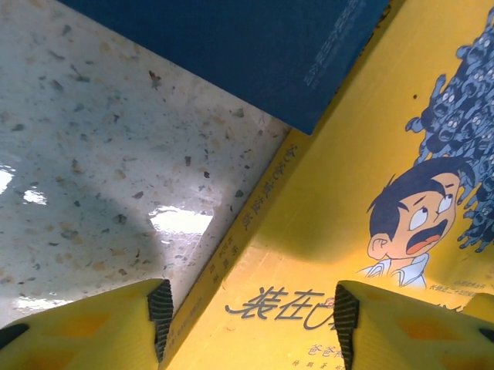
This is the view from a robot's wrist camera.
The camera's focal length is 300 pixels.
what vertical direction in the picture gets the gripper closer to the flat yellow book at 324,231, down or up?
Up.
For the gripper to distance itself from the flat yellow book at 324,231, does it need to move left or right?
Left.
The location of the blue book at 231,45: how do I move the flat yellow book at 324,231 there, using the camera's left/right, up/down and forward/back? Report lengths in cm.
Left: 2.9 centimeters, up: 4.9 centimeters and back: 2.6 centimeters.
